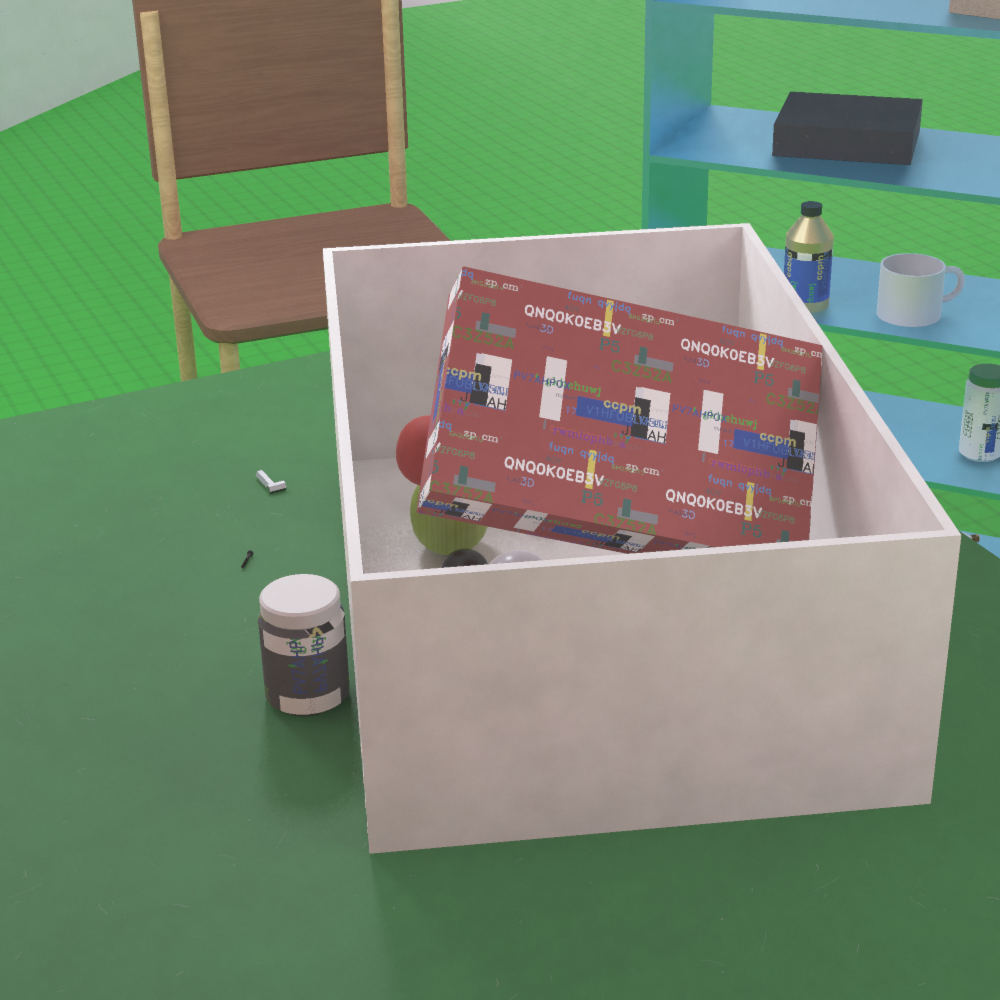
Between the point at [548, 746] and the hex key located at [270, 483], the distance is 1.9 feet.
Between the jar located at [303, 645] and the box located at [617, 422], the distance is 1.0 feet.
Between the point at [368, 241] and the point at [239, 229], the distance is 0.7 feet.
Between the point at [670, 688] and the point at [736, 354], the distance is 1.1 feet.
Between the point at [739, 419] and the point at [569, 539], the distance is 0.5 feet.
